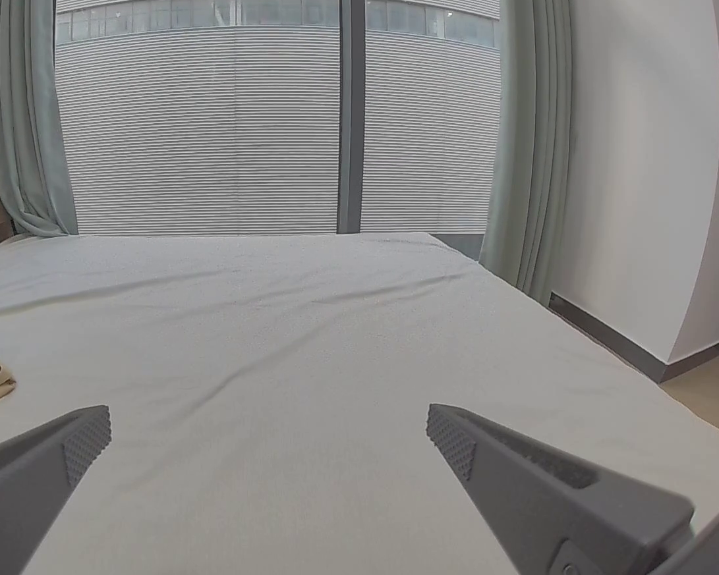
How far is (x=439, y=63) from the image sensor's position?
4.545ft

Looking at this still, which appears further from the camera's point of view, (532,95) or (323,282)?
(532,95)

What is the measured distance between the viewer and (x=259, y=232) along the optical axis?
1.54m

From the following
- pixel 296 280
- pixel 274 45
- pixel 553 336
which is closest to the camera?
pixel 553 336

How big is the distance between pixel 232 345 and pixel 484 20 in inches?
70.56

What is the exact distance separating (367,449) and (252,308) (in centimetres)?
45.6

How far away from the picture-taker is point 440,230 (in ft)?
5.49

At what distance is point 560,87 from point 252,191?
1576mm

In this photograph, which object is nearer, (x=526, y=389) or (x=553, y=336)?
(x=526, y=389)

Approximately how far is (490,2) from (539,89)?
1.618 ft

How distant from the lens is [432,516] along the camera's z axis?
1.212 ft

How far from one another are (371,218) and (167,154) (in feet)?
3.20

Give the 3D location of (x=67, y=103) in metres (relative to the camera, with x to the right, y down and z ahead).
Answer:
(-1.253, -0.798, 0.995)

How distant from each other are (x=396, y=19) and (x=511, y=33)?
0.54 meters

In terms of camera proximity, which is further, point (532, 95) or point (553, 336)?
point (532, 95)

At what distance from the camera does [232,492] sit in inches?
14.17

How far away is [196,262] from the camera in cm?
102.6

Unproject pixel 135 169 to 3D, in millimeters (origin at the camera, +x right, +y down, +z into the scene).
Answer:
(-979, -514, 1230)

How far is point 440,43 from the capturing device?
4.434 ft

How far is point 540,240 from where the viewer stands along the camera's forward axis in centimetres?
170.1

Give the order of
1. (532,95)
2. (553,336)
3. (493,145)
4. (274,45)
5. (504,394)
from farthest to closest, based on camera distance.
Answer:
(493,145) → (532,95) → (274,45) → (553,336) → (504,394)

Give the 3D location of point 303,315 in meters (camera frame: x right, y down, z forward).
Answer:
(-0.127, 0.065, 0.784)

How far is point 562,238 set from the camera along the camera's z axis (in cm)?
172.1
